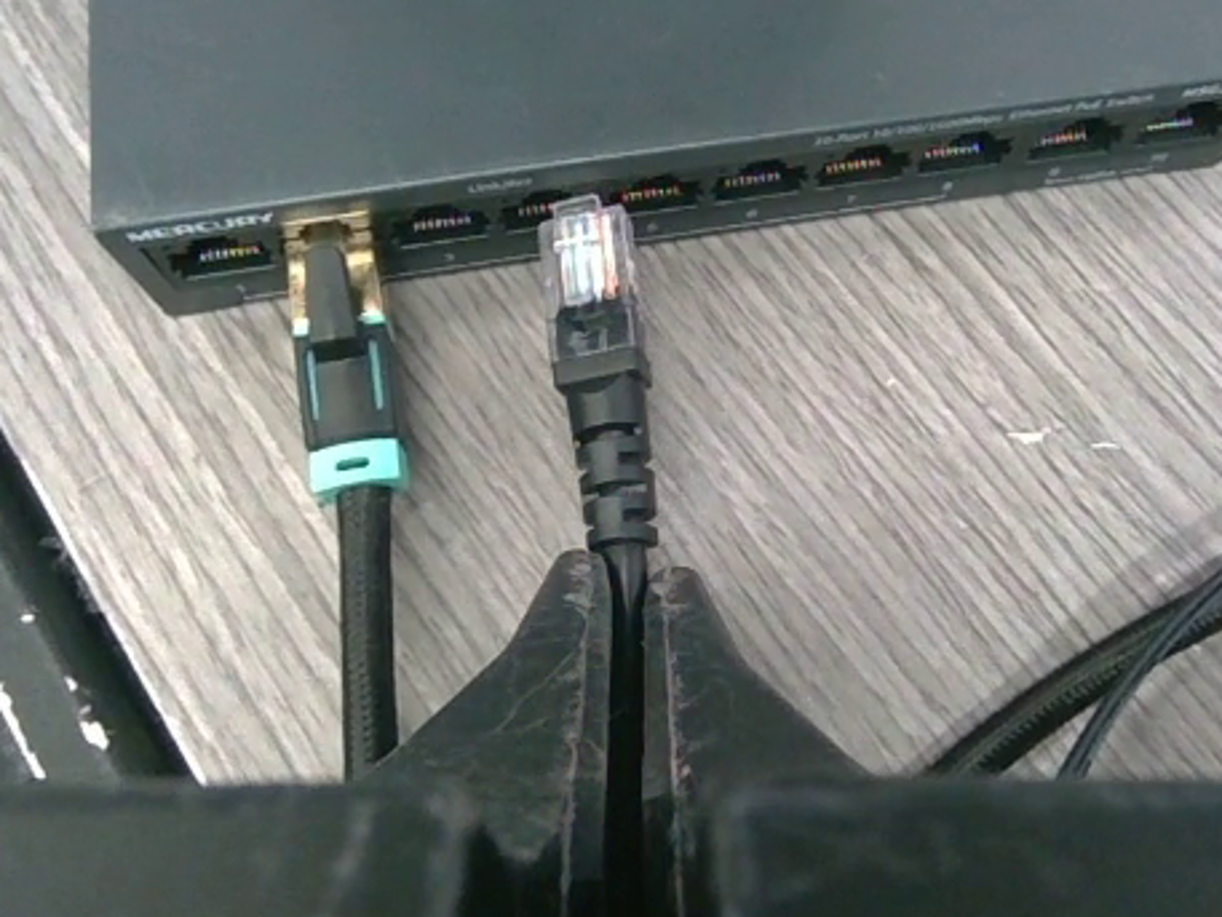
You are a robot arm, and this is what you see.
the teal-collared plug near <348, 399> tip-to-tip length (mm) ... 35
